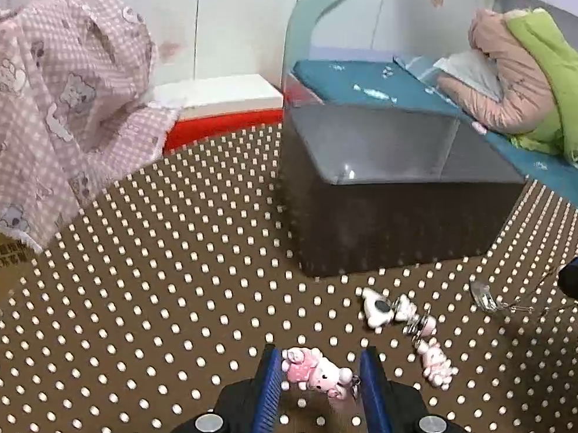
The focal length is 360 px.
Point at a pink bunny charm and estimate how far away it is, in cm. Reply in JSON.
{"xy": [305, 366], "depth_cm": 12.7}
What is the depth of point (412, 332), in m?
0.19
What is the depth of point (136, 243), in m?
0.21
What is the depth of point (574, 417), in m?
0.16
